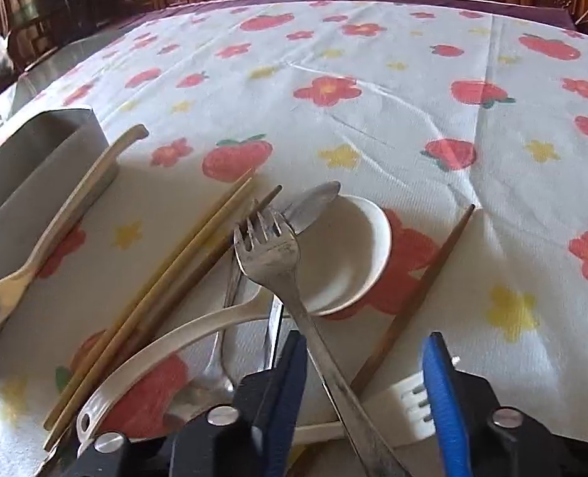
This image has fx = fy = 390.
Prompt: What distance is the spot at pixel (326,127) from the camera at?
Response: 267 mm

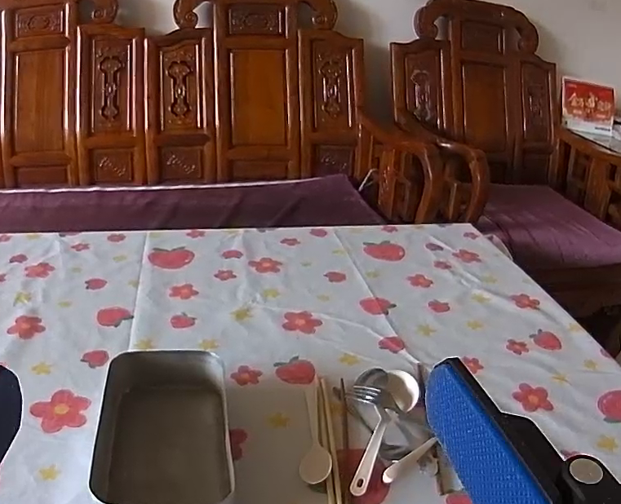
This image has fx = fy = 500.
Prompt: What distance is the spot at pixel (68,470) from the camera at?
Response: 417 mm

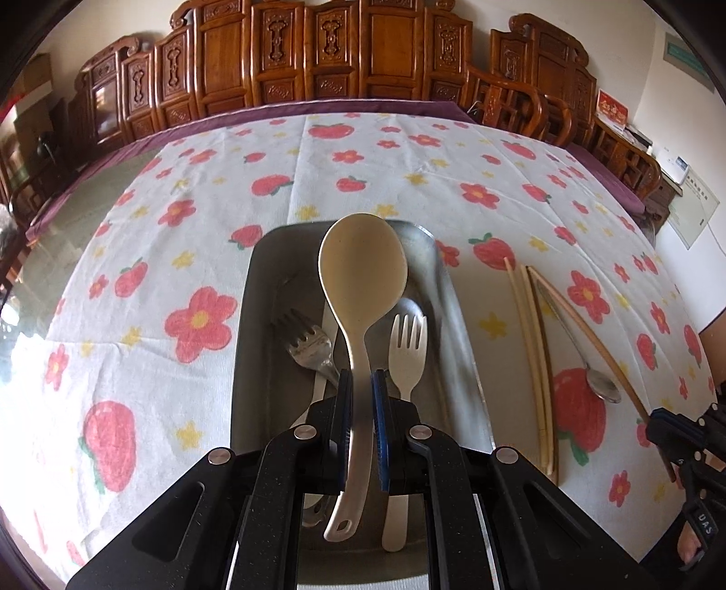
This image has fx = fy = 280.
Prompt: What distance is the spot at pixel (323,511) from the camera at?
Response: 131 mm

